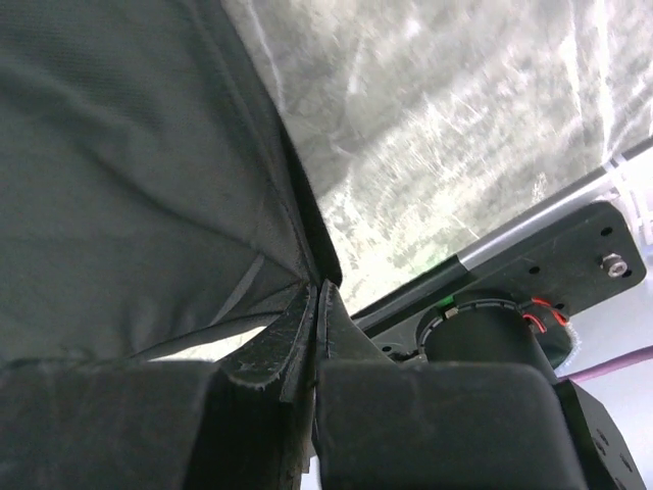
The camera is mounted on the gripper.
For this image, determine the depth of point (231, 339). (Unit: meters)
Looks like 0.258 m.
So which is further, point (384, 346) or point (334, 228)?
It's point (384, 346).
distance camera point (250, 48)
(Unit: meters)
It's about 0.155 m away.
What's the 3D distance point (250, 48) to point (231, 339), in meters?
I get 0.176 m.
